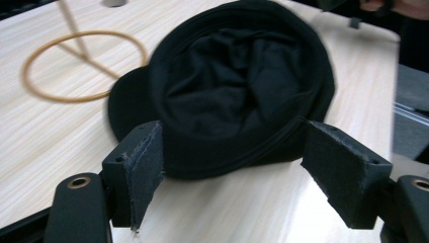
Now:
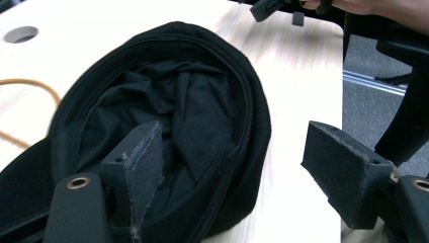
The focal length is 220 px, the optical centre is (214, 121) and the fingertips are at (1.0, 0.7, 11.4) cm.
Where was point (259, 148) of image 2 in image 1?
[326, 99]
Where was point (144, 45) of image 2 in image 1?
[229, 11]
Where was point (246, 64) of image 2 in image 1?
[316, 37]
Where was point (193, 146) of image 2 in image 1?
[266, 92]
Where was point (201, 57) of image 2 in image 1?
[275, 28]
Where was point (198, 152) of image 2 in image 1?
[270, 97]
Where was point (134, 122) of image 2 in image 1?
[212, 71]
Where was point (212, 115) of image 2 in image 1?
[284, 73]
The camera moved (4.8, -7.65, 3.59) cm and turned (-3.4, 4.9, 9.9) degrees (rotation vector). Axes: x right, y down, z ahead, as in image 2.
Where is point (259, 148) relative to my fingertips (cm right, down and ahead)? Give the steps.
Match in image 1: (326, 99)
Lens distortion: small
With the camera's turn undone = (326, 99) rotated by (3.4, -4.9, -9.9) degrees = (298, 70)
Shift in y = 70 - 148 = -78 px
Pixels from centre = 70 - 121 = -51 px
Depth = (focal length * move down - pixels from centre * move ahead) / shift = (220 * (-7.65) - (-51) * 3.59) / (-78) = (-1683 - (-183.09)) / (-78) = -1499.91 / (-78) = 19.2 cm
Right of the camera = (x - centre x) * depth / focal length = (259 - 214) * 19.2 / 220 = 3.9 cm
Down from the camera = (y - centre y) * depth / focal length = (148 - 121) * 19.2 / 220 = 2.4 cm
From the fingertips = (right, down, depth) - fingertips = (3.9, 2.4, 19.2) - (1.0, 0.7, 11.4) = (2.9, 1.7, 7.8) cm
If I closed now, would that point be between the fingertips? no
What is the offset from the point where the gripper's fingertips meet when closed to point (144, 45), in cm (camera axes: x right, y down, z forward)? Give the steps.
Match in image 1: (229, 11)
Lens distortion: small
With the camera's turn undone = (229, 11) rotated by (3.4, -4.9, -9.9) degrees = (189, -5)
Shift in y = -5 - 45 = -50 px
Pixels from centre = -5 - 121 = -126 px
Depth = (focal length * move down - pixels from centre * move ahead) / shift = (220 * (-7.65) - (-126) * 3.59) / (-50) = (-1683 - (-452.34)) / (-50) = -1230.66 / (-50) = 24.6 cm
Right of the camera = (x - centre x) * depth / focal length = (144 - 214) * 24.6 / 220 = -7.8 cm
Down from the camera = (y - centre y) * depth / focal length = (45 - 121) * 24.6 / 220 = -8.5 cm
From the fingertips = (right, down, depth) - fingertips = (-7.8, -8.5, 24.6) - (1.0, 0.7, 11.4) = (-8.8, -9.2, 13.2) cm
If I closed now, would that point be between the fingertips? no
